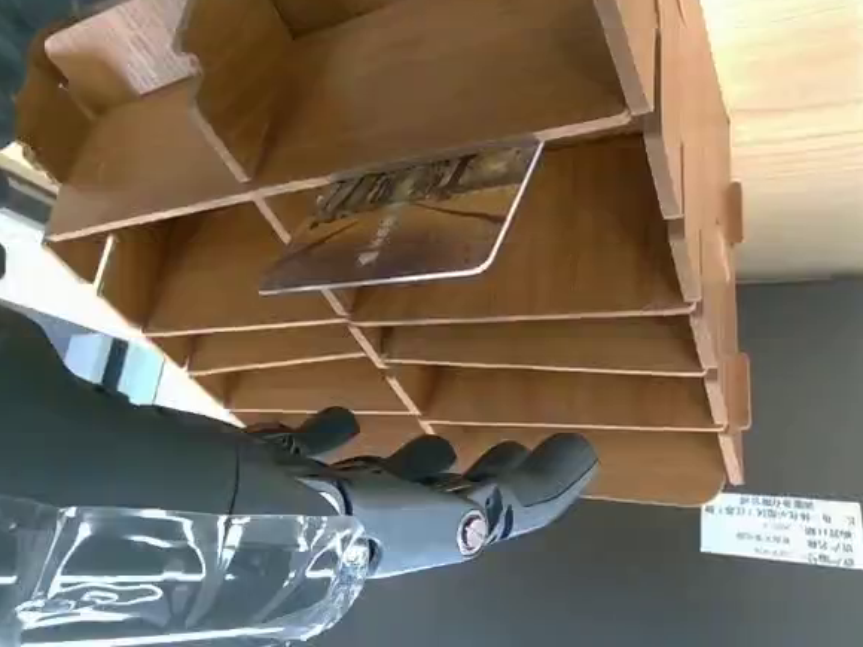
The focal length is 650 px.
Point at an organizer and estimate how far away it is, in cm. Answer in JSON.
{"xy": [295, 70], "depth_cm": 18.0}
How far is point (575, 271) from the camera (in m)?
0.168
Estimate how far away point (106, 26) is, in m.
0.206
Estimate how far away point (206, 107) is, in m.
0.157
